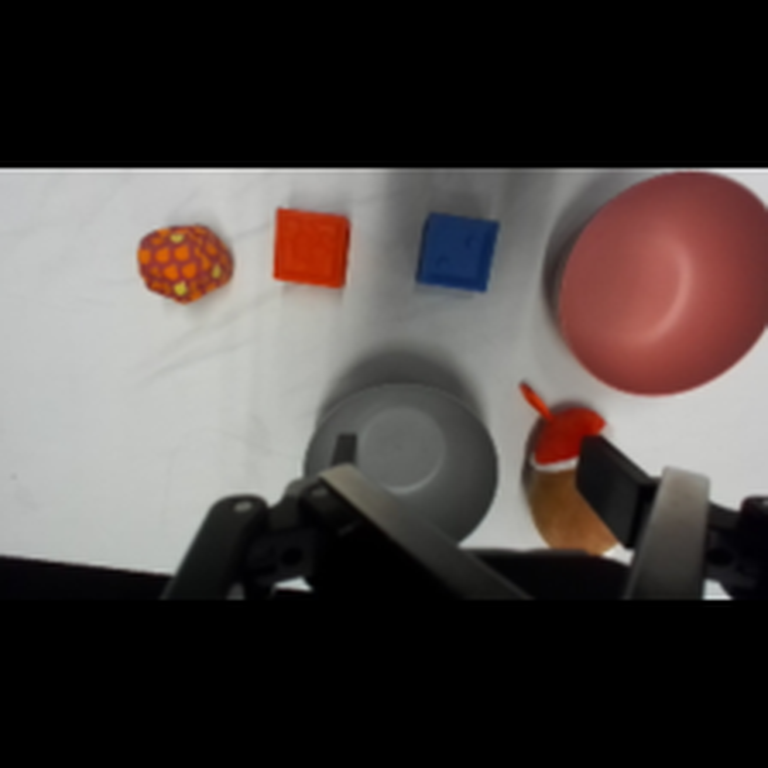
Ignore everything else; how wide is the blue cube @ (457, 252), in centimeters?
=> Somewhere near 5.9 cm.
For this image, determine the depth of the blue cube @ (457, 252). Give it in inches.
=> Roughly 13.3 in from the viewpoint.
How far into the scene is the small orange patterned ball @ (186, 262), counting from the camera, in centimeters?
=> The small orange patterned ball @ (186, 262) sits about 33.4 cm away.
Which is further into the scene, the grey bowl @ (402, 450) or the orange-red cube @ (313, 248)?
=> The grey bowl lies farther out.
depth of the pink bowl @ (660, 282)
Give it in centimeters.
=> About 38.6 cm from the camera.
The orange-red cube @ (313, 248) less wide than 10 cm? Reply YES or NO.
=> YES
